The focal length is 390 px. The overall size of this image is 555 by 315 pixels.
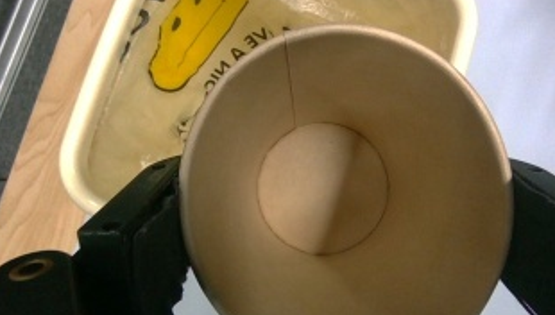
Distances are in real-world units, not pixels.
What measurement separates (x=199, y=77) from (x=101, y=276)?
217mm

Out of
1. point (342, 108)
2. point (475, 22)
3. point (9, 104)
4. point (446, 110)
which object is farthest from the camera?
point (9, 104)

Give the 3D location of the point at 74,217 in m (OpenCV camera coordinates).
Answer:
(-0.186, 0.055, 0.368)

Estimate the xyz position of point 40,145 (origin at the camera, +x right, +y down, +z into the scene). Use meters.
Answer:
(-0.223, -0.011, 0.381)

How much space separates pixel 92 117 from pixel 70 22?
0.851 ft

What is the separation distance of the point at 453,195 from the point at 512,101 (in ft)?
0.815

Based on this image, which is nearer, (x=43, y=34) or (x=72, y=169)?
(x=72, y=169)

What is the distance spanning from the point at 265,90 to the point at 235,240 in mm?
42

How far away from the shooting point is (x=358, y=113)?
133 mm

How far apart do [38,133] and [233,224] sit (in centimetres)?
34.7

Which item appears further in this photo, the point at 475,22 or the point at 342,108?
the point at 475,22

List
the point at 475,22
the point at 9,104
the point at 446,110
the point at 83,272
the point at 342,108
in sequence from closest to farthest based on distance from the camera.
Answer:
the point at 83,272
the point at 446,110
the point at 342,108
the point at 475,22
the point at 9,104

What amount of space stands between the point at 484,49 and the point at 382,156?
21.6 centimetres

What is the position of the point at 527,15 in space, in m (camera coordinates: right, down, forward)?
(0.201, -0.115, 0.300)

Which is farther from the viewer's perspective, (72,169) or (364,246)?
(72,169)

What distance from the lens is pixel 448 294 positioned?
0.284 ft

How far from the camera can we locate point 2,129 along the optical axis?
44.68 inches

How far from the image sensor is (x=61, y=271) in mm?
66

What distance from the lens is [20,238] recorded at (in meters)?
0.376

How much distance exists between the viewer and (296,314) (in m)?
0.096

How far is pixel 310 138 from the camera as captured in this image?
6.16 inches

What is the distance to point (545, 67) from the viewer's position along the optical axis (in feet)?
0.963

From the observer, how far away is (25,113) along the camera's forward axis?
3.699ft
